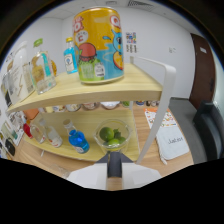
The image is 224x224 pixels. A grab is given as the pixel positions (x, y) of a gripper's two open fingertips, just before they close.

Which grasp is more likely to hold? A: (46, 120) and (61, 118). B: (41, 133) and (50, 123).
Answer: B

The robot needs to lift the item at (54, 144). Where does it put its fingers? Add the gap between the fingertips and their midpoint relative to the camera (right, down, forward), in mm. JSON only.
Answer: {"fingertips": [[38, 136], [55, 121]], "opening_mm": 66, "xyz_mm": [-169, 42, 176]}

